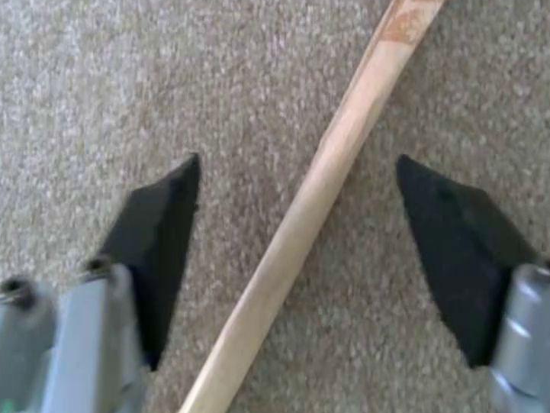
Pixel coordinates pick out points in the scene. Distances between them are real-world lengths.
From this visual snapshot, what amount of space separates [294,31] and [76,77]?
0.100m

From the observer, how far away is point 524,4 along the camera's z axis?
0.417 feet

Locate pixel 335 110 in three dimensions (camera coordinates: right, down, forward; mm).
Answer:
(23, -27, 138)

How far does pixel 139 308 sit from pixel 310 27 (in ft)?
0.337

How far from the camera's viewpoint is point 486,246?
0.082m

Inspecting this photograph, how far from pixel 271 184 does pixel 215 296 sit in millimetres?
38

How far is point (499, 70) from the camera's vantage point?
128 millimetres

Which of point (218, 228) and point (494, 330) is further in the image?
point (218, 228)

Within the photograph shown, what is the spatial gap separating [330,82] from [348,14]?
0.021 m

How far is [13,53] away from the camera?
17.2cm

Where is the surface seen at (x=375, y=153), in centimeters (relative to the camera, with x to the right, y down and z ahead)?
(3.7, -1.5, 13.5)

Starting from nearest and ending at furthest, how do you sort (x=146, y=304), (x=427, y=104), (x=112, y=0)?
(x=146, y=304)
(x=427, y=104)
(x=112, y=0)

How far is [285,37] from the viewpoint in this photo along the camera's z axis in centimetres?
14.5

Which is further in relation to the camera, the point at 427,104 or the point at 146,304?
the point at 427,104

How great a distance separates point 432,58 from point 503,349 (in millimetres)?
83

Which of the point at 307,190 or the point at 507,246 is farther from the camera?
the point at 307,190

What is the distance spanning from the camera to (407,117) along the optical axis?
0.437 ft

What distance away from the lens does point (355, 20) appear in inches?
5.50

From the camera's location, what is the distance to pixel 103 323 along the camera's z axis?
0.067 metres

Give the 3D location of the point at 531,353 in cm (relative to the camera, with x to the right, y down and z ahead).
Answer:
(5.1, 2.2, 7.4)

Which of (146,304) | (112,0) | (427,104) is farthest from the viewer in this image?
(112,0)

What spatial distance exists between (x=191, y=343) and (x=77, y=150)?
0.082 m

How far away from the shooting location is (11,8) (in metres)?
0.175
